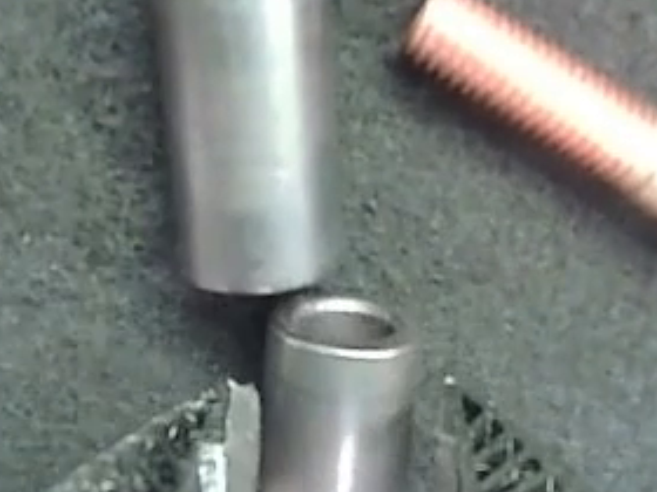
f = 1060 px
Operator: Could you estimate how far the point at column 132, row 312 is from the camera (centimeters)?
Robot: 13.3
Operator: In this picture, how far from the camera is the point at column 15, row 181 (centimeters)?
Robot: 12.7
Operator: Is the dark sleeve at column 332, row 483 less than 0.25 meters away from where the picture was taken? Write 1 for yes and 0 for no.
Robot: 1
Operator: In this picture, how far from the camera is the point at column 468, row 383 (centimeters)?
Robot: 13.7
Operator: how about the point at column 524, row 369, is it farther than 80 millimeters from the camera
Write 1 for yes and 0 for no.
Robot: 1
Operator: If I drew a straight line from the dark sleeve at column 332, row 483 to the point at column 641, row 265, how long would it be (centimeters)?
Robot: 4.7
